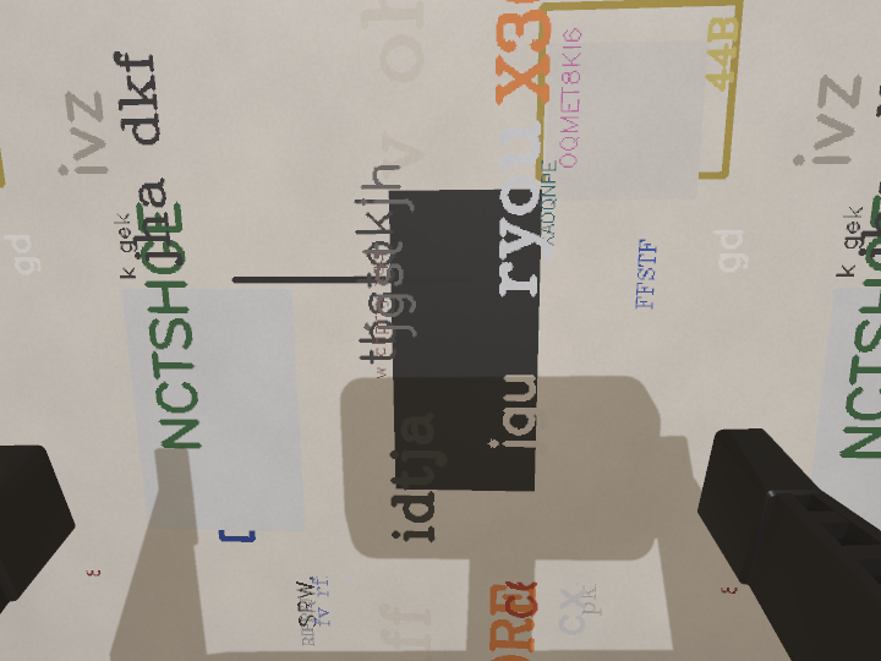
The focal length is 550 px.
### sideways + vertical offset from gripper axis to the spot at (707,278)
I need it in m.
right: 0.071 m, up: 0.021 m

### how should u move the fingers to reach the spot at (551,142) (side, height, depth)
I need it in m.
right: 0.035 m, up: 0.049 m, forward: 0.053 m

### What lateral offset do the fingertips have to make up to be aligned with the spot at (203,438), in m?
left: 0.050 m

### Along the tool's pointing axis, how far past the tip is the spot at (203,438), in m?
0.040 m

